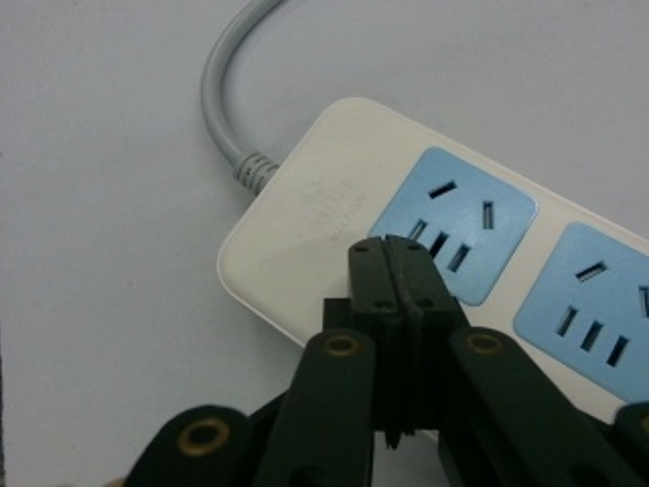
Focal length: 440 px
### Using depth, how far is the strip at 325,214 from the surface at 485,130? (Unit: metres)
Estimated: 0.072 m.

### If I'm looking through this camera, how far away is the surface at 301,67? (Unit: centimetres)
Its depth is about 17.2 cm.

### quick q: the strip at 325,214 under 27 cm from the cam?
Yes

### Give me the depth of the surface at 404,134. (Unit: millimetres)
124 mm.

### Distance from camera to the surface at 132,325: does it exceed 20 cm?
No

